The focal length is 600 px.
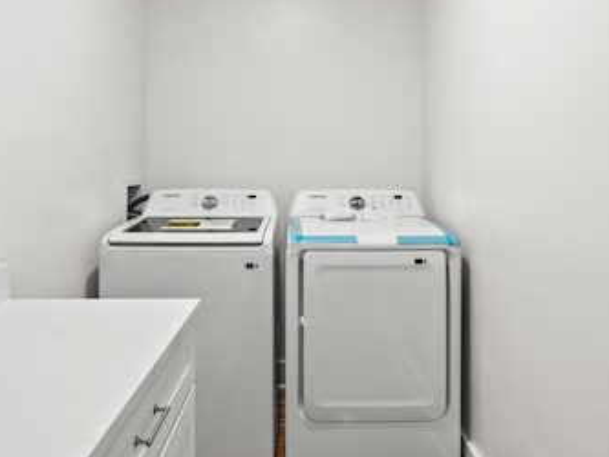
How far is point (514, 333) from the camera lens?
1.94 meters

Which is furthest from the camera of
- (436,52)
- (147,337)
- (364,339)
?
(436,52)

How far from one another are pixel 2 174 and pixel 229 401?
1.23 m

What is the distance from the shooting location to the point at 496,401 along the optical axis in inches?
83.9

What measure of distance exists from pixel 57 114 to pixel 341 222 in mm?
1311

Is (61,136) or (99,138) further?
(99,138)

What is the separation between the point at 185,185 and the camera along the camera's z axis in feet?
10.6

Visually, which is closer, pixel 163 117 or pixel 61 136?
pixel 61 136

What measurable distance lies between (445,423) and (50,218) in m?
1.66

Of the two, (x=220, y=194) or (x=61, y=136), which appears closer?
(x=61, y=136)

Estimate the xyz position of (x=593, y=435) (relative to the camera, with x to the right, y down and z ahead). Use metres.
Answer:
(0.65, 0.46, 1.42)

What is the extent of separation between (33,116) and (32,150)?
0.36 ft

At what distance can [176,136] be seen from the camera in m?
3.19

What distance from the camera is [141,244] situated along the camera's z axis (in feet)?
7.61

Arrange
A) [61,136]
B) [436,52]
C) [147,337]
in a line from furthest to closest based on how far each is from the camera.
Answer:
[436,52] > [61,136] > [147,337]

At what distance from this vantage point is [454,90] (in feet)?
8.33

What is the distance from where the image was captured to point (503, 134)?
1960mm

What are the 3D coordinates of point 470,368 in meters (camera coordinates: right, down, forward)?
(0.65, 0.54, 2.43)

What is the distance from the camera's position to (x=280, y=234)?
3.19 metres

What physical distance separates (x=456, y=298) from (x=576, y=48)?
1200 mm

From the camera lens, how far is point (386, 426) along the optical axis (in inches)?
95.4

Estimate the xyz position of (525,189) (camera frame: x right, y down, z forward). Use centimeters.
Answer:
(66, -12, 179)

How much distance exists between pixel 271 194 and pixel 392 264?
98 cm
